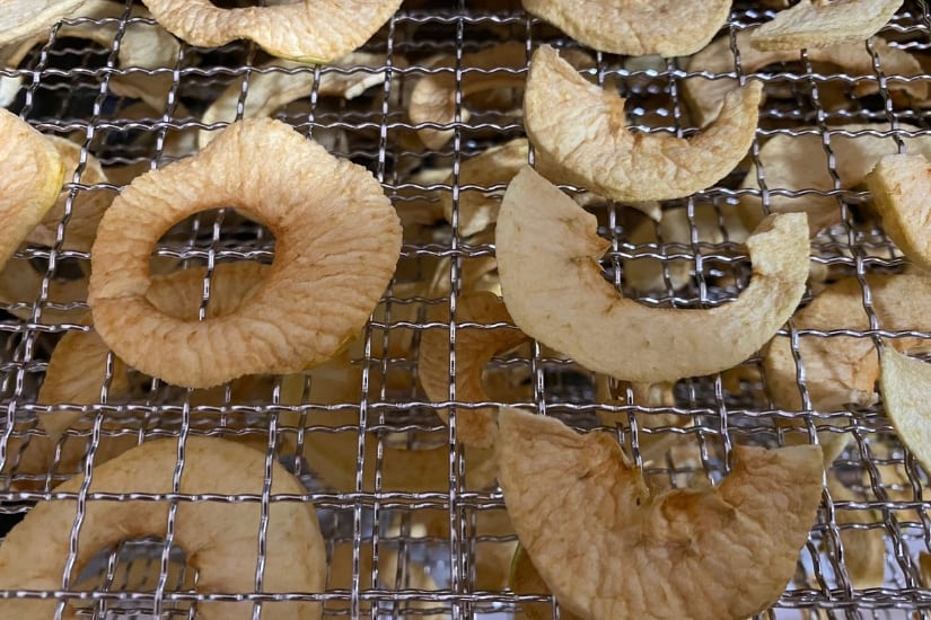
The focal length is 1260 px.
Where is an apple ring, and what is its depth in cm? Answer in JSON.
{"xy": [296, 283], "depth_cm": 24.9}
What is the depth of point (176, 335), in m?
0.246
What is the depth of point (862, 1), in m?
0.285
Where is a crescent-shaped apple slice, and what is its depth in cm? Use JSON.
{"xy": [617, 320], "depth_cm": 24.5}
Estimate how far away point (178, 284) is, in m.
0.274
